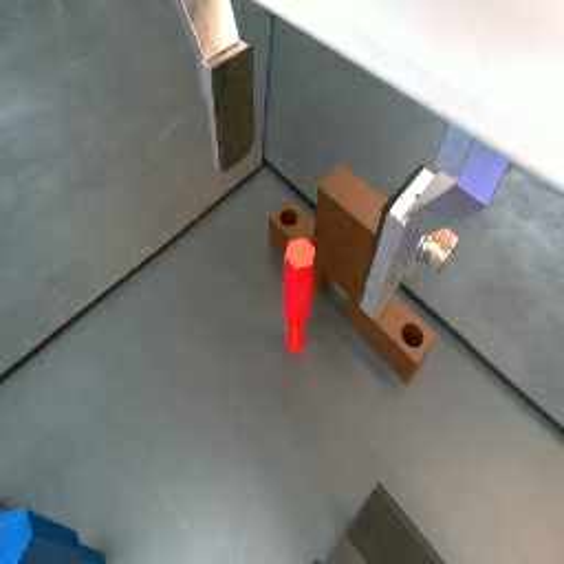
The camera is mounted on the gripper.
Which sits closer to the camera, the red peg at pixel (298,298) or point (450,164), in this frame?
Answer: point (450,164)
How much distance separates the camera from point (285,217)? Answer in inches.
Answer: approx. 15 in
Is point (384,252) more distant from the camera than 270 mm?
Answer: no
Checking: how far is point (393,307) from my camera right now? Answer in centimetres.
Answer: approx. 31 cm
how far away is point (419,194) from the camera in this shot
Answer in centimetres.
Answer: approx. 11 cm
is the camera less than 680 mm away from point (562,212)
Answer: yes
